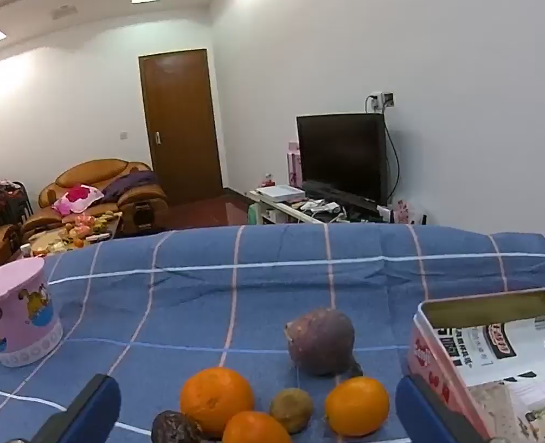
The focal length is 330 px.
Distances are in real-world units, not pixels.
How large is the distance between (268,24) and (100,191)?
7.593 feet

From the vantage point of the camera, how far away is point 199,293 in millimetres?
311

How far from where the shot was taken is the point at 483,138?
108.4cm

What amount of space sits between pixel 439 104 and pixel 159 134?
3.557m

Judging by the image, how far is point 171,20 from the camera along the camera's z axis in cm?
377.7

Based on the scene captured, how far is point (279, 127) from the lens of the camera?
278.9 centimetres

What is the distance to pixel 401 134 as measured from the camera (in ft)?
5.006

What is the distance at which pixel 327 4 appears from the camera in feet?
5.803

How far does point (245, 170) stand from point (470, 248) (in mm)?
3573

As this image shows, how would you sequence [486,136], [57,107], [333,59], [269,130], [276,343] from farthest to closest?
[57,107] > [269,130] > [333,59] > [486,136] > [276,343]

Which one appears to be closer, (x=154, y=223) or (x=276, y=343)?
(x=276, y=343)

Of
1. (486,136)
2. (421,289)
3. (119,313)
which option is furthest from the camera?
(486,136)

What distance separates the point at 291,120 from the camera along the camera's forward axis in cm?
255.5

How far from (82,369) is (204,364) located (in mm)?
111

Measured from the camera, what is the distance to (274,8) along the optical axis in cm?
238.2

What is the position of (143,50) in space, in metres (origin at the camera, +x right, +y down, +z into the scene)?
(-1.607, -2.323, 3.724)

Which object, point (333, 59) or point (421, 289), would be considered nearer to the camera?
point (421, 289)

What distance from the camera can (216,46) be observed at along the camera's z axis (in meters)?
3.955

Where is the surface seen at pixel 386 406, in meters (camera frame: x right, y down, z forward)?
(0.068, 0.104, 0.163)

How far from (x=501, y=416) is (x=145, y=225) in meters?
3.274

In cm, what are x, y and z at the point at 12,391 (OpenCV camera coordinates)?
(-22.9, 13.6, 19.6)

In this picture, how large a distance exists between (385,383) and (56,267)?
420 mm

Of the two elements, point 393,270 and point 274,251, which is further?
point 274,251
